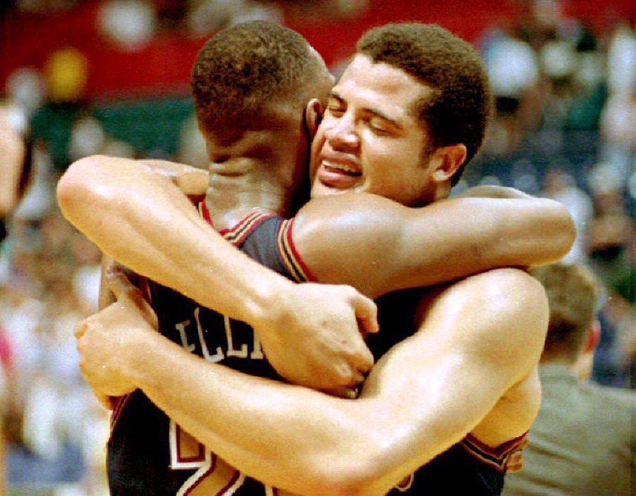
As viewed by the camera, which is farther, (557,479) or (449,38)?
(557,479)

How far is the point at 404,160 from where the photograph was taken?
4.18 m

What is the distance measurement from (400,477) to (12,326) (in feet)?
48.9

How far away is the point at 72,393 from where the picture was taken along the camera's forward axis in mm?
16781

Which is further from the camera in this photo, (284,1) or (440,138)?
(284,1)

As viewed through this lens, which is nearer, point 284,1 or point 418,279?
point 418,279

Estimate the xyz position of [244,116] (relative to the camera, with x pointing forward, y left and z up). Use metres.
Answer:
(4.18, 0.16, 0.29)

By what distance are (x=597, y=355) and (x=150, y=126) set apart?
10.4 metres

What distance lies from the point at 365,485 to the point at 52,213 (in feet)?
61.7

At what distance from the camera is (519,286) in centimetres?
387

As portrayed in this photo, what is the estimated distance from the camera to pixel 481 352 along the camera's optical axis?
3.72m

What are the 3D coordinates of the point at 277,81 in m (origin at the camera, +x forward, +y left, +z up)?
(4.17, 0.09, 0.36)

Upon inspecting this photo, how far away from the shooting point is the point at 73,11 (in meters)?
25.8

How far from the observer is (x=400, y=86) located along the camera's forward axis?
414 cm

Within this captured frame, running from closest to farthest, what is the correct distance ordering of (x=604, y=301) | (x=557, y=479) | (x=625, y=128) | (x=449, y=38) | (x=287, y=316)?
(x=287, y=316)
(x=449, y=38)
(x=557, y=479)
(x=604, y=301)
(x=625, y=128)

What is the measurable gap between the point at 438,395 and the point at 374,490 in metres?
0.23

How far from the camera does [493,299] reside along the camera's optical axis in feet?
12.5

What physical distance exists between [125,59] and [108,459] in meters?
20.1

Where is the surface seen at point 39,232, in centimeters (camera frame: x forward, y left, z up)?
(2184, 316, 17)

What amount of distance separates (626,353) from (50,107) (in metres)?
13.0

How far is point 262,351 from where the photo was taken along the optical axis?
392 centimetres

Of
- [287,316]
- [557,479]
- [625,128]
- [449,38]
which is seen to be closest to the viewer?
[287,316]

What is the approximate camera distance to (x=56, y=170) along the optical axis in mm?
23391
